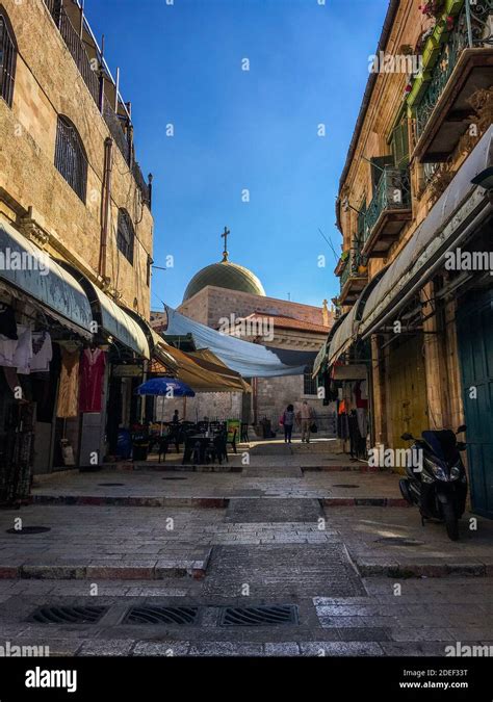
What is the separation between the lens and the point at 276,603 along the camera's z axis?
13.6 feet

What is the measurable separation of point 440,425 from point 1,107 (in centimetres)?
849

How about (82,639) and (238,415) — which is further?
(238,415)

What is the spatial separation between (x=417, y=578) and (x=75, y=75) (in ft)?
38.8

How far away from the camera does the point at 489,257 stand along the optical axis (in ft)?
21.0

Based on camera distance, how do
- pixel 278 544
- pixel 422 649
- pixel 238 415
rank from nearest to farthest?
pixel 422 649 → pixel 278 544 → pixel 238 415

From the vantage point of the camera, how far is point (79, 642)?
132 inches

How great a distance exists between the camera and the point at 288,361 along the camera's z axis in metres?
21.2

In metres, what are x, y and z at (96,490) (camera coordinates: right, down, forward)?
(-2.69, 2.50, 9.22)

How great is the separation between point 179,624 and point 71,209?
9671 millimetres

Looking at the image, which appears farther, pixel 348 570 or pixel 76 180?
pixel 76 180

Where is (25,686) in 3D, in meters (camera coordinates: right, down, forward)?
(-1.26, 1.92, 2.93)

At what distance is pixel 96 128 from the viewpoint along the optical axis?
42.8 feet

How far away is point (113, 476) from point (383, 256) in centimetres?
825

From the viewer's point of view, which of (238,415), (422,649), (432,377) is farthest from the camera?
(238,415)

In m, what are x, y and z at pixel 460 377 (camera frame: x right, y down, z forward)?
(3.29, 0.40, 7.92)

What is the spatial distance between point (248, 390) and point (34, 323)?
32.3 feet

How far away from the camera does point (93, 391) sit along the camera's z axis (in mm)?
11484

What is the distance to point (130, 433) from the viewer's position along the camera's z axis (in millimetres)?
15086

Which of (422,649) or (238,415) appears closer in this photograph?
(422,649)

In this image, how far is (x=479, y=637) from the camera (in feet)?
11.1

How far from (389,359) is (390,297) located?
206 inches

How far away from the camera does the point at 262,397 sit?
32.2 metres
